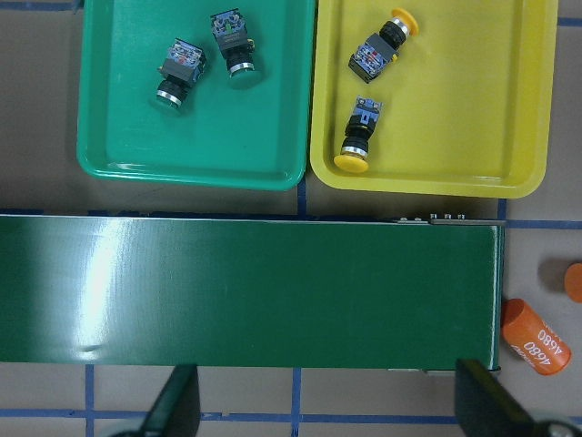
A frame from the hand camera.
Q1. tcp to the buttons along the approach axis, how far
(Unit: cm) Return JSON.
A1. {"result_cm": 30.9}

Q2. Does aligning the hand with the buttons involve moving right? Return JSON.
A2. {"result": true}

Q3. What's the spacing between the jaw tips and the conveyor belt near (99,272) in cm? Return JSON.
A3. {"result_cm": 34.1}

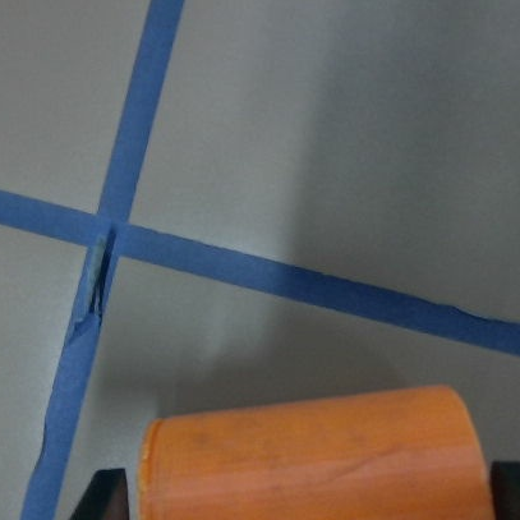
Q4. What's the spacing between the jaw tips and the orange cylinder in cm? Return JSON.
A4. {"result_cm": 2.5}

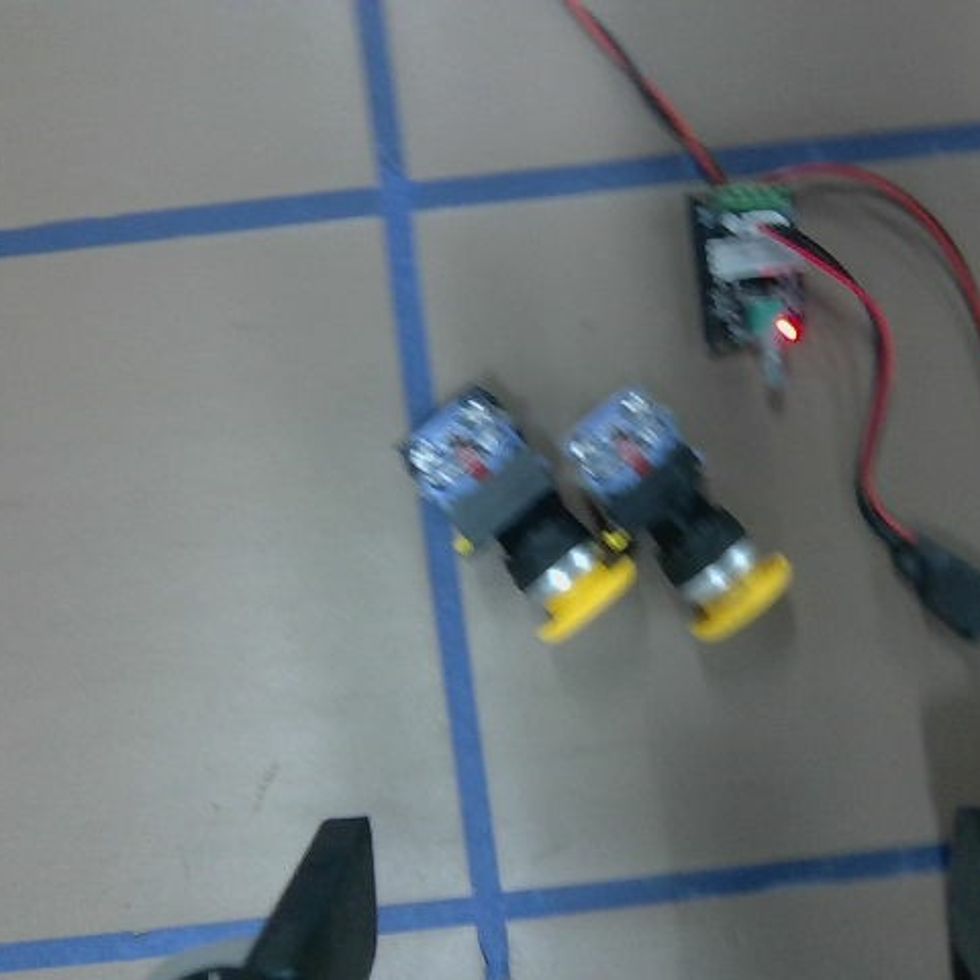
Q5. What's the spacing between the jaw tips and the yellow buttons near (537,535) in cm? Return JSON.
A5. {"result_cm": 14.1}

